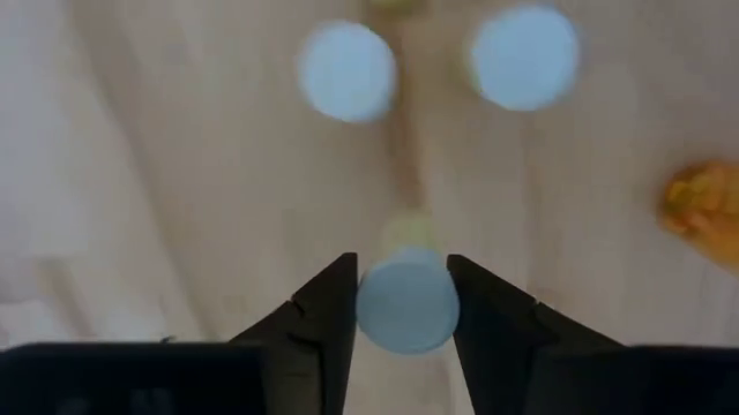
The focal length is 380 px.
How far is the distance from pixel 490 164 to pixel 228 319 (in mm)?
161

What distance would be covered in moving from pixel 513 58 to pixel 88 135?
0.191 metres

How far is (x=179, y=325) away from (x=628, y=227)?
0.240m

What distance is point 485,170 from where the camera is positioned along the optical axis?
0.170 m

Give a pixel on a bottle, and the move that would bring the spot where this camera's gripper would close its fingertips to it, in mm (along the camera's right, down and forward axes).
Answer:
[405, 303], offset (-2, 3, -20)

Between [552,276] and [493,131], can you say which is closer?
[493,131]

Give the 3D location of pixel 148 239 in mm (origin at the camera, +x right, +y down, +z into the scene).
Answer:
(-117, 15, 194)

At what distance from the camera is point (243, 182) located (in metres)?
0.180

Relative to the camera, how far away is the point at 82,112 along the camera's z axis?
174 mm

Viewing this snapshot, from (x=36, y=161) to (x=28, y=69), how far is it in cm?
4.4

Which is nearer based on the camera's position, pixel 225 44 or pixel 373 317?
pixel 373 317

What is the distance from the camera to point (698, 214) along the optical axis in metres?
0.153

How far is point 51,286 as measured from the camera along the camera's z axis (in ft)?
0.686

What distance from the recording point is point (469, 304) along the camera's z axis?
0.277 ft

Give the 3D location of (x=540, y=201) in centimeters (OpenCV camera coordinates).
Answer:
(7.8, -0.4, 17.2)

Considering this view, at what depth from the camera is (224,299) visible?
203 mm

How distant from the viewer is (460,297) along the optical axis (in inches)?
3.51

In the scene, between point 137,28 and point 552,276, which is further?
point 552,276
